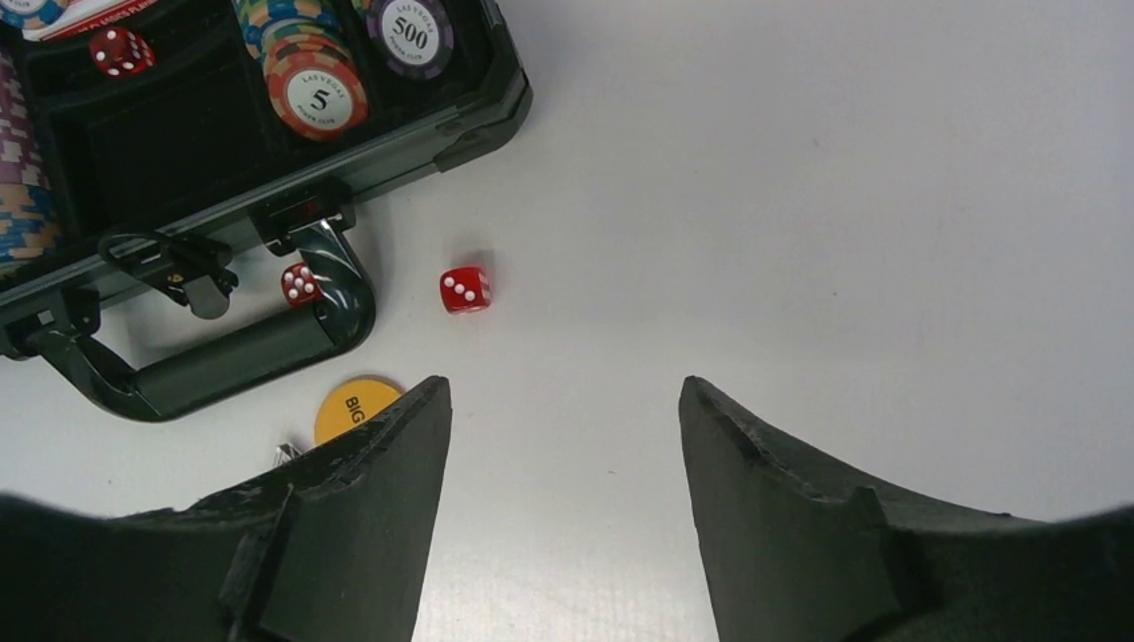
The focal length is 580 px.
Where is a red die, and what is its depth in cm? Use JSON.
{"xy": [466, 294], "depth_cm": 24.1}
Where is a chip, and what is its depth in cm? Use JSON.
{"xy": [407, 26], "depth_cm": 24.1}
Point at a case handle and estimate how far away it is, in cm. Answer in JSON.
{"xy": [155, 393], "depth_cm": 24.9}
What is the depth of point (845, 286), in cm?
24.2
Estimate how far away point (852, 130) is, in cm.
24.6
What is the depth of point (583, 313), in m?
0.253
